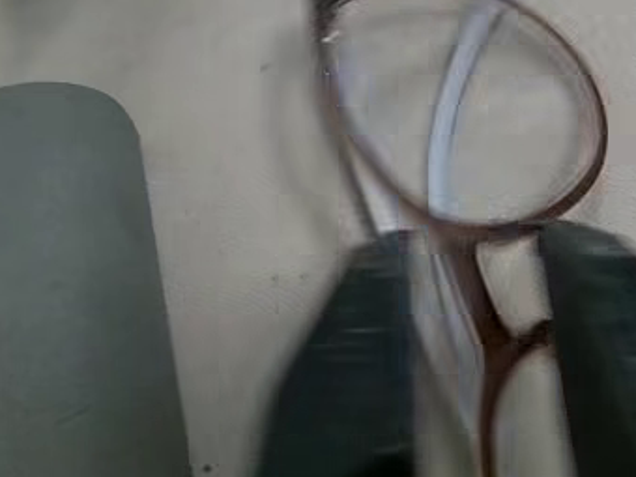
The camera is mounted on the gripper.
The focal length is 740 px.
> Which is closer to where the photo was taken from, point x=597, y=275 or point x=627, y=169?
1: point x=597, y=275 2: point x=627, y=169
1
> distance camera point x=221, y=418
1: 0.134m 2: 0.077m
1
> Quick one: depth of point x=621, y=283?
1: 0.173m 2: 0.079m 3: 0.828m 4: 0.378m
2
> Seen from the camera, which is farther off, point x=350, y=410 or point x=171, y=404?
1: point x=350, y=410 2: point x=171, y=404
2
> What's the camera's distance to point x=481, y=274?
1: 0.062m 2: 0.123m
2
